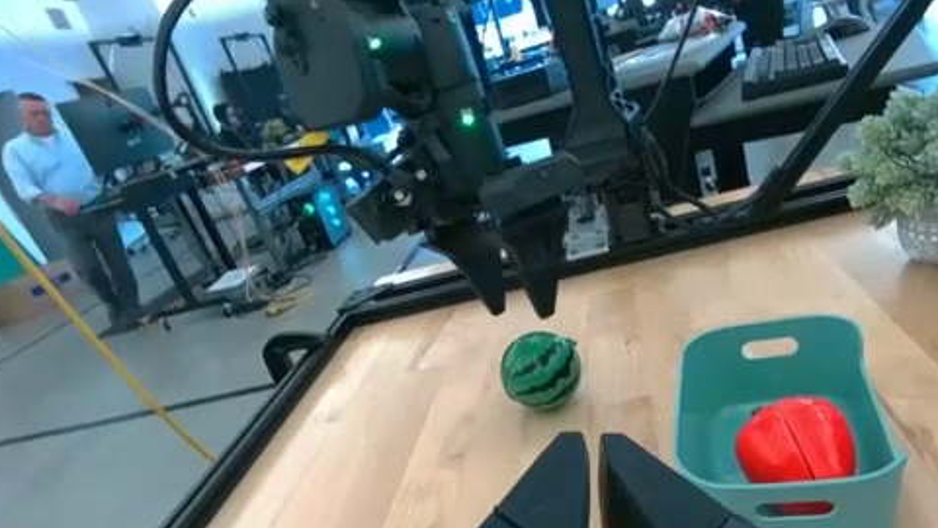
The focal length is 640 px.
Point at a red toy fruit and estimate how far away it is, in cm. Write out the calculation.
Position in the image: (796, 440)
Edge pixels: (735, 442), (850, 436)
Apparent size = √((850 - 735)² + (442 - 436)²) = 115 px
Physical size ≈ 5.5 cm
Distance = focal length × physical size / apparent size = 640 × 5.5 / 115 = 30.6 cm
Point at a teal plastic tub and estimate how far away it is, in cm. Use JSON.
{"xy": [757, 362], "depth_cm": 41.7}
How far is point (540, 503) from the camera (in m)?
0.078
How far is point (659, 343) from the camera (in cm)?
53.6
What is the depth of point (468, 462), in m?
0.459
